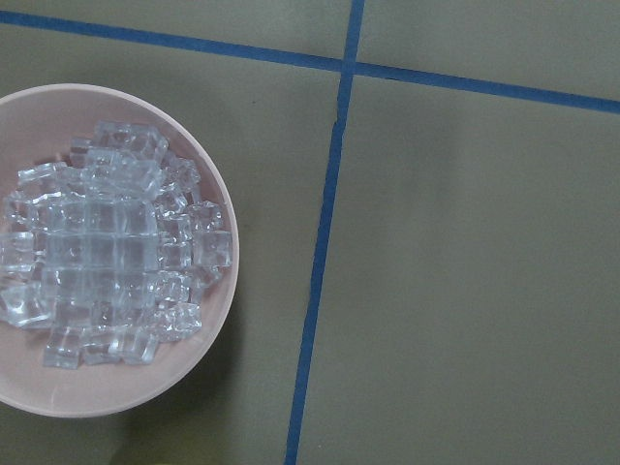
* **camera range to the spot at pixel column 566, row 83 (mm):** 365
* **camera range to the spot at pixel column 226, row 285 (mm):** 305
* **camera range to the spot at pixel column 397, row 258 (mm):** 368
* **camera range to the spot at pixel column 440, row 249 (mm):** 368
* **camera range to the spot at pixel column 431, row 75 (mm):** 364
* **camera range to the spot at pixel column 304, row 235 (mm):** 367
